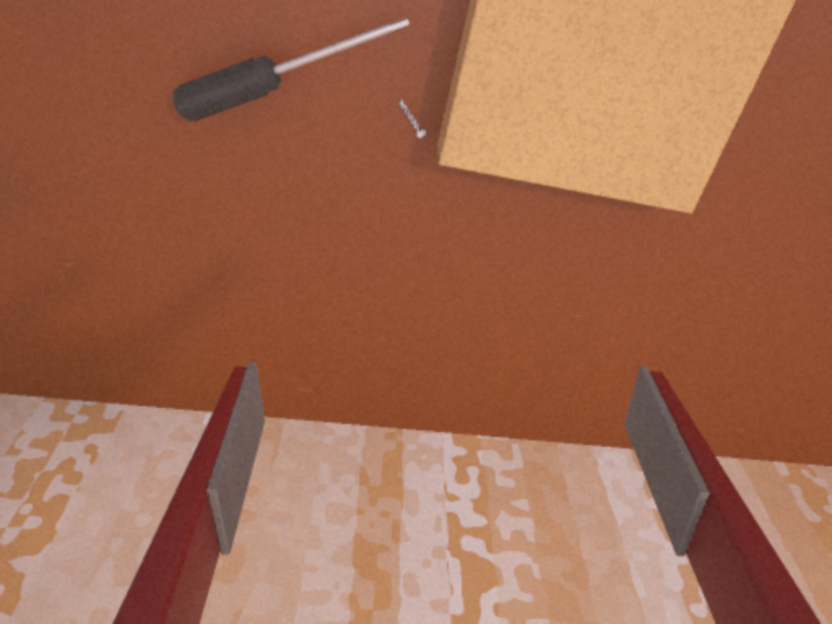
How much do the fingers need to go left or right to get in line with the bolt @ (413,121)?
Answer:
Approximately 0.5 cm to the left.
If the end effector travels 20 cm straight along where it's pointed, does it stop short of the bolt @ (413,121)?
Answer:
Yes
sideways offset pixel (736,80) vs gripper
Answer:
From here, 17.2 cm to the right.
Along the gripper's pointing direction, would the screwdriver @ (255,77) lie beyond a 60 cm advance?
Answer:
No
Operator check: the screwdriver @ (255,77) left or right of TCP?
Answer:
Left, as far as I can tell.
